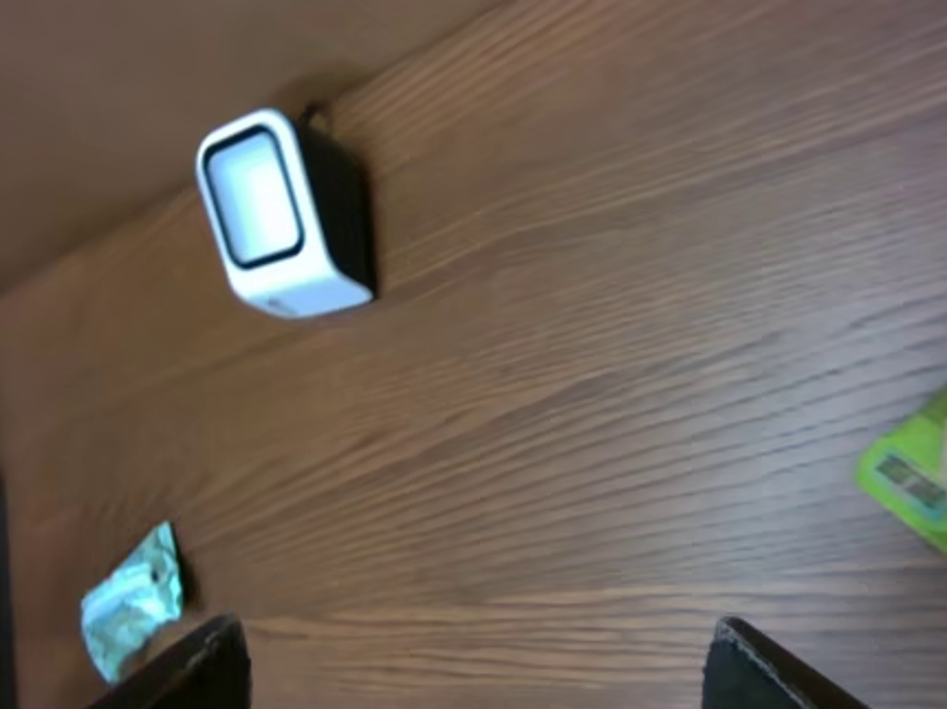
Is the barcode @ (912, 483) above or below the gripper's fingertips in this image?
above
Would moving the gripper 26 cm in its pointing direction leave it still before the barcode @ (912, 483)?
nope
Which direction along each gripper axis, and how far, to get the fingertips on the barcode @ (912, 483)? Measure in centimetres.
19.3 cm to the right; 9.5 cm down; 19.8 cm forward
